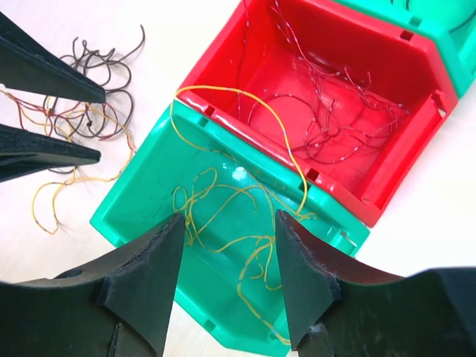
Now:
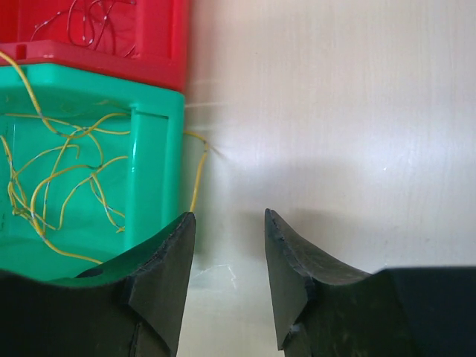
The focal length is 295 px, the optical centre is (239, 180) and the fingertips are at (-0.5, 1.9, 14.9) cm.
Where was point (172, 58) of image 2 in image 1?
[381, 208]
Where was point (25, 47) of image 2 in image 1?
[317, 174]
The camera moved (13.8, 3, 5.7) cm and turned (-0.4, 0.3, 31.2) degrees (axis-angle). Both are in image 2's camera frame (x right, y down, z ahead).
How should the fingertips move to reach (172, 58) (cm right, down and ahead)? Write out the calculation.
Match in image 1: (381, 208)
Lens distortion: small
With the camera's turn undone = (381, 208) rotated by (0.4, -0.3, -31.2) degrees = (373, 129)
Parallax in x = 373 - 172 = 201 px
Pixels from centre = 373 - 239 = 134 px
Depth = (focal length * move right - pixels from centre * move ahead) / parallax = (295 * 13.8 - 134 * 5.7) / 201 = (4071 - 763.8) / 201 = 3307.2 / 201 = 16.5 cm
Right of the camera = (x - centre x) * depth / focal length = (172 - 239) * 16.5 / 295 = -3.7 cm
Down from the camera = (y - centre y) * depth / focal length = (58 - 180) * 16.5 / 295 = -6.8 cm
Offset = (right, down, depth) - fingertips = (-3.7, -6.8, 16.5) - (-0.5, 1.9, 14.9) = (-3.2, -8.7, 1.6) cm
Would the fingertips close on that exact spot? no
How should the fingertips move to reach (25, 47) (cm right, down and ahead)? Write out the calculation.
Match in image 1: (317, 174)
Lens distortion: small
With the camera's turn undone = (317, 174) rotated by (0.4, -0.3, -31.2) degrees = (301, 133)
Parallax in x = 301 - 25 = 276 px
Pixels from centre = 301 - 239 = 62 px
Depth = (focal length * move right - pixels from centre * move ahead) / parallax = (295 * 13.8 - 62 * 5.7) / 276 = (4071 - 353.4) / 276 = 3717.6 / 276 = 13.5 cm
Right of the camera ≈ -9.9 cm
Down from the camera ≈ -6.2 cm
Offset = (right, down, depth) - fingertips = (-9.9, -6.2, 13.5) - (-0.5, 1.9, 14.9) = (-9.4, -8.1, -1.4) cm
Would the fingertips close on that exact spot? no
